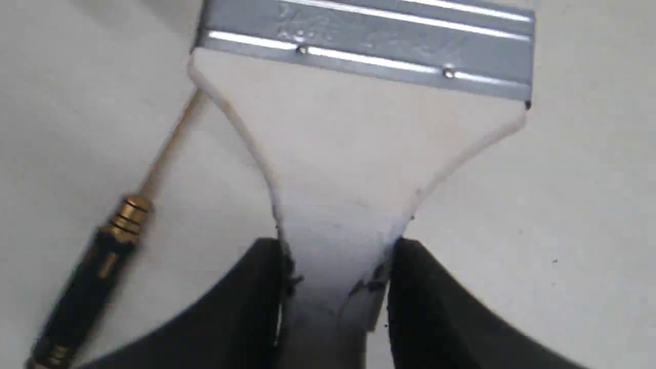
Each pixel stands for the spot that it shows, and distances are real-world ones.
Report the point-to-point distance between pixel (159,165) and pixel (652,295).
258 millimeters
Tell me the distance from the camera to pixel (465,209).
231 millimeters
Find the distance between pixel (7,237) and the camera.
206 millimeters
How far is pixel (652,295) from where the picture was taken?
240 millimeters
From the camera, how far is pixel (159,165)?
215 millimeters
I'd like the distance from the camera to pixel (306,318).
78 millimeters
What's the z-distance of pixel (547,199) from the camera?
236 millimeters
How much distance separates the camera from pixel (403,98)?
100 millimeters
